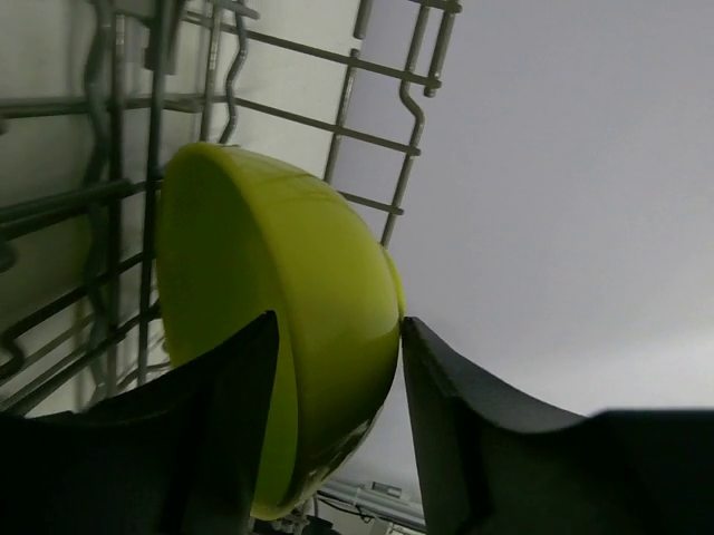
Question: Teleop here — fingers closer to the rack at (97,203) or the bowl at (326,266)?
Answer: The bowl

